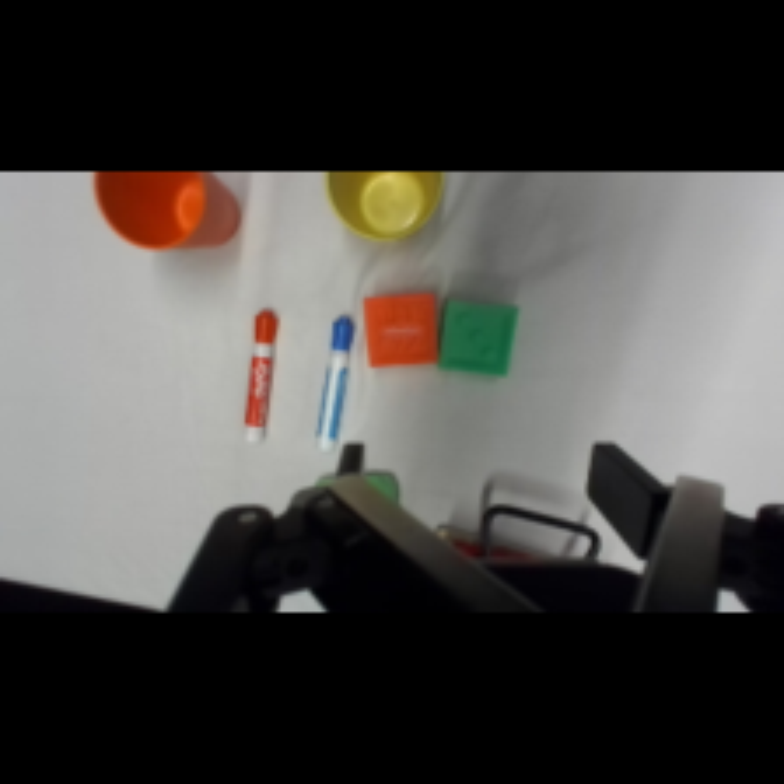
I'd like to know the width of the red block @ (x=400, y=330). 0.054 m.
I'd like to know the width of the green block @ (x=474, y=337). 0.056 m.
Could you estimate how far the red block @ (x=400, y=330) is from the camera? 0.344 m.
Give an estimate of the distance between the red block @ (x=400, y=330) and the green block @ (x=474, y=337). 0.059 m.
